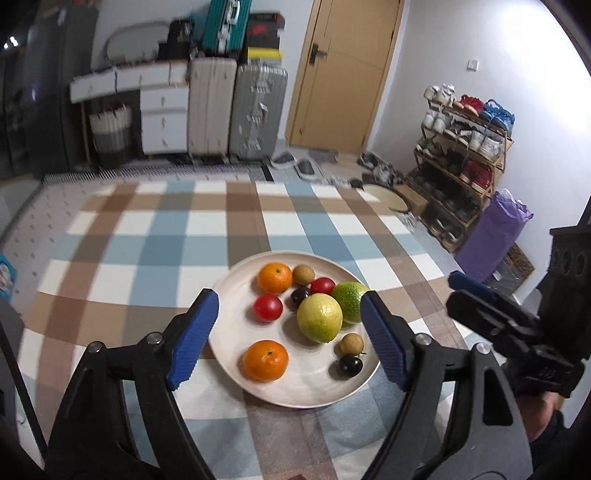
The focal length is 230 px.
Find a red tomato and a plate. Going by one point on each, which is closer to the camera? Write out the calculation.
Red tomato: at (267, 307), depth ≈ 22.8 cm
Plate: at (310, 382), depth ≈ 19.2 cm
Compare the depths: 19.2 < 22.8
Closer: plate
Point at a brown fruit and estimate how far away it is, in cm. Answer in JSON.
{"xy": [304, 276], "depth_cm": 27.7}
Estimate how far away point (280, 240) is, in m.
0.361
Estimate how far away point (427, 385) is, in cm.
4.9
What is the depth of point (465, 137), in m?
1.020
